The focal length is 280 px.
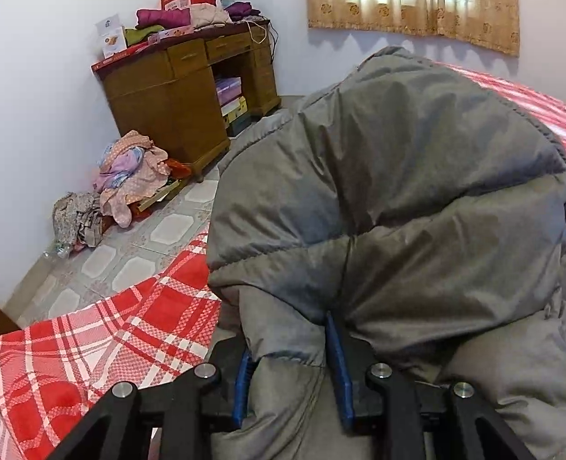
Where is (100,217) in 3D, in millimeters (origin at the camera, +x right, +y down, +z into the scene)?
(-963, -74, 1236)

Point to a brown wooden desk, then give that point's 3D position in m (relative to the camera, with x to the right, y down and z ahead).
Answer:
(183, 105), at (-0.506, -0.640, 1.256)

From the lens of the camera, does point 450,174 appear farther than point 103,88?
No

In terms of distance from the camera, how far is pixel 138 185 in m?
1.266

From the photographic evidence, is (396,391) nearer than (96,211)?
Yes

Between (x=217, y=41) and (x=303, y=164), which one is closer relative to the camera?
(x=303, y=164)

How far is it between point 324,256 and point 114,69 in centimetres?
165.4

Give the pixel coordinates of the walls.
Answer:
[16, 68]

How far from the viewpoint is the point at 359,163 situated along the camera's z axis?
0.121 metres

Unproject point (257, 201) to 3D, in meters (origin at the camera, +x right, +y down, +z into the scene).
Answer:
(-0.011, -0.012, 0.121)

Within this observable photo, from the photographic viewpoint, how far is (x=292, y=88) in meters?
2.138

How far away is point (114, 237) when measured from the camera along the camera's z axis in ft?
4.172

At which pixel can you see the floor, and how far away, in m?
(115, 259), 1.153 m

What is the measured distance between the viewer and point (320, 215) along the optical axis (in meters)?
0.118

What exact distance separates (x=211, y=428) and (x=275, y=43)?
241.0cm

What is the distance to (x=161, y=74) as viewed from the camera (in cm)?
109.8

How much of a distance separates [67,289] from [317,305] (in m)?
1.445

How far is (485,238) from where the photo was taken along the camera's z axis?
0.084 m

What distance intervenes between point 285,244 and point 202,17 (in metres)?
1.824

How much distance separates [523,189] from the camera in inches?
3.31
